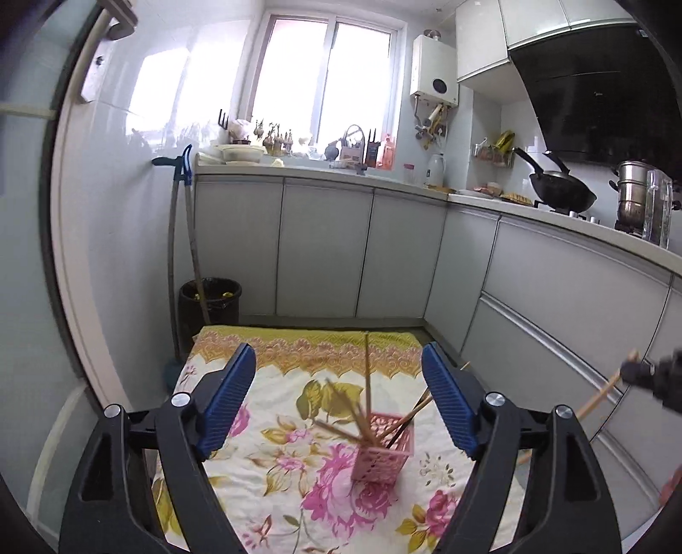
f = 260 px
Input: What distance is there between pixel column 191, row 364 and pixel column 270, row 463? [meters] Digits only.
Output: 0.294
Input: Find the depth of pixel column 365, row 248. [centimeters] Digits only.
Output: 121.5
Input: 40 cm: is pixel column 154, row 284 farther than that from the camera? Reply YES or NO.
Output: YES
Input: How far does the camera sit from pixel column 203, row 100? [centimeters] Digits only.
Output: 81.8
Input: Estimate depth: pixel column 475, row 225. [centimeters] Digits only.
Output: 101.2
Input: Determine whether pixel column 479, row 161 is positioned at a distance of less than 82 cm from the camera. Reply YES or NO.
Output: NO
